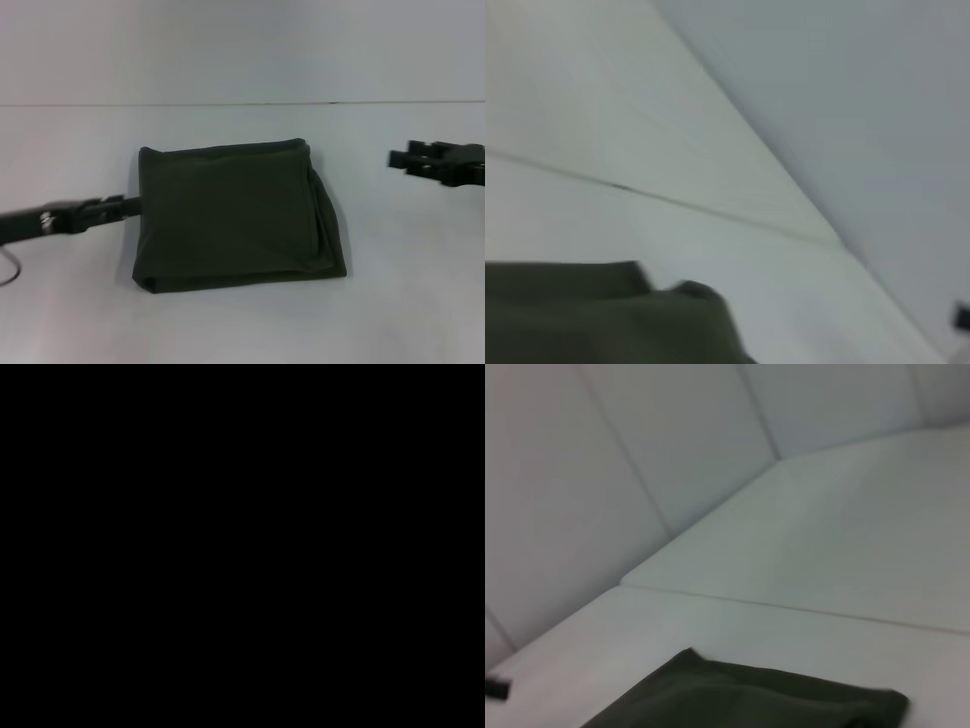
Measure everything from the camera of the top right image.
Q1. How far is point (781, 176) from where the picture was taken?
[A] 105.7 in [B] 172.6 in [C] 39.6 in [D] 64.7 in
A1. [C]

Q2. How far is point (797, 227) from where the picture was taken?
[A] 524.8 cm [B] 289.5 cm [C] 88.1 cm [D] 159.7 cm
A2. [C]

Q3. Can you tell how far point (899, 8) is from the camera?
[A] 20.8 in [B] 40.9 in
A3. [B]

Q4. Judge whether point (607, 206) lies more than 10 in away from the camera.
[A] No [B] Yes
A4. [B]

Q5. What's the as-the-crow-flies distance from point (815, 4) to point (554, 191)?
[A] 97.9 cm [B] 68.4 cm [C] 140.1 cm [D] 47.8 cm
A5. [B]

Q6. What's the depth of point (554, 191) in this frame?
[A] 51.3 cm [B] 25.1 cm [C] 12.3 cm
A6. [A]

